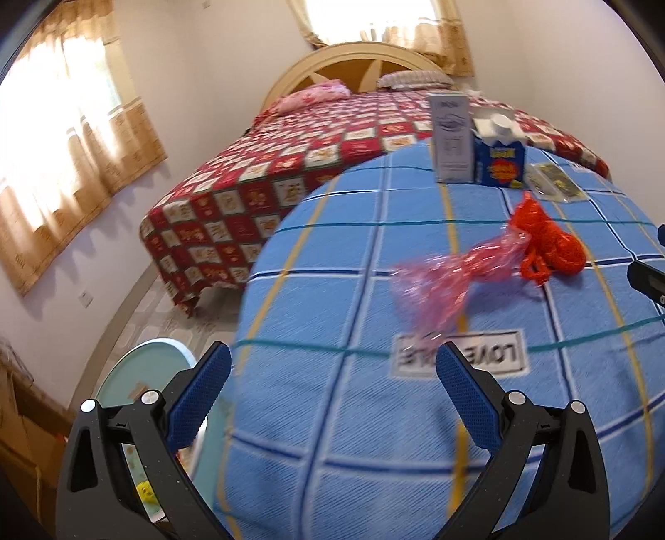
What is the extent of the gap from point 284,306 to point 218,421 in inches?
4.54

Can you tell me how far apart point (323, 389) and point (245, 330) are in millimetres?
90

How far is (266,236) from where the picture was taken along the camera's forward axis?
76.3 centimetres

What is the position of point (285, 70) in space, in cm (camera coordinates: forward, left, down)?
(188.8, 45.8, -197.0)

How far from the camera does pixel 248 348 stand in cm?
18.7

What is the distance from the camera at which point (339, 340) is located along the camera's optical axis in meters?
0.18

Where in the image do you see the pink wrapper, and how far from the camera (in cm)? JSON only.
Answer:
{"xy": [449, 278], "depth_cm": 15.6}

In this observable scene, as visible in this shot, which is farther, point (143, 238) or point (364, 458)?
point (143, 238)

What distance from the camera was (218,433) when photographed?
6.50 inches

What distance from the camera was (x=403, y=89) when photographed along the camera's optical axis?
5.249ft

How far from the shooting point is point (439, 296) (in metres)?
0.15

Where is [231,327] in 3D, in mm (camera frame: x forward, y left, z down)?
(1065, 451, 244)

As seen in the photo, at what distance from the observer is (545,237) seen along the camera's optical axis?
0.530 feet

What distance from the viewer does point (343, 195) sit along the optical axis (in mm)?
340

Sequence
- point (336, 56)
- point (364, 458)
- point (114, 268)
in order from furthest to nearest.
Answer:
point (336, 56), point (114, 268), point (364, 458)

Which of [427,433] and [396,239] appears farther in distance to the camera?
[396,239]

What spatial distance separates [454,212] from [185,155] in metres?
2.46

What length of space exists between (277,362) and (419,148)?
41.6 cm
